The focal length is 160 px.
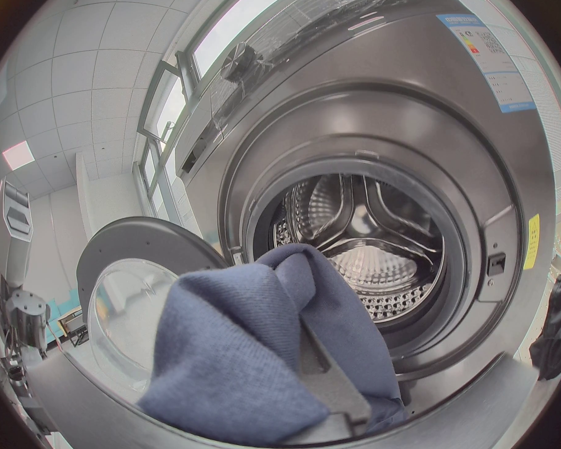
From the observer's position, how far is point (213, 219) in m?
0.313

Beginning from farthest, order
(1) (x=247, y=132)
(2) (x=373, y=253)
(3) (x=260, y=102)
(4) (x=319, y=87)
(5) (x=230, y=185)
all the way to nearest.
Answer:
(2) (x=373, y=253) > (5) (x=230, y=185) > (1) (x=247, y=132) > (3) (x=260, y=102) > (4) (x=319, y=87)

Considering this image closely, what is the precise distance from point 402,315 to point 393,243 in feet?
0.700

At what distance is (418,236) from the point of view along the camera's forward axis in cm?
32.4

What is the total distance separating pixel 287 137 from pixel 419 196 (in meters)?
0.148

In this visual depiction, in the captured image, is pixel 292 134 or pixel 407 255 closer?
pixel 292 134

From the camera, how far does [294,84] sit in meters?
0.137

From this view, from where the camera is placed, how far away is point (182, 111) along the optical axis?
57.76 inches

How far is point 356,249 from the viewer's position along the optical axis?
0.446 metres

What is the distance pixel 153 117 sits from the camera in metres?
1.866

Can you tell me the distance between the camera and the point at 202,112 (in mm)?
232

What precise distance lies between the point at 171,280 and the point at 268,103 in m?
0.327

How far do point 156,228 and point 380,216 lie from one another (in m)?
0.509

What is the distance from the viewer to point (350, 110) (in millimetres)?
123

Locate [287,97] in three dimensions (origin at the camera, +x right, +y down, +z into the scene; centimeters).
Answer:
(0.8, -14.0, 14.8)

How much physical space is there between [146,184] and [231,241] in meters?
4.214

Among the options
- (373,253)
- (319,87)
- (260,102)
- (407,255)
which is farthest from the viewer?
(373,253)

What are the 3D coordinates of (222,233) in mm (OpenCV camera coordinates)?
(-116, 19, 311)

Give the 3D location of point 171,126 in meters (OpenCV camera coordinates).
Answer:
(-1.474, -1.342, 1.701)

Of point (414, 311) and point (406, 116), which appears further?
point (414, 311)

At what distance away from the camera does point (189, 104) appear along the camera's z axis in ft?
4.149

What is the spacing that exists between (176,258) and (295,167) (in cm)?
26.0

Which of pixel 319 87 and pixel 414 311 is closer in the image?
pixel 319 87
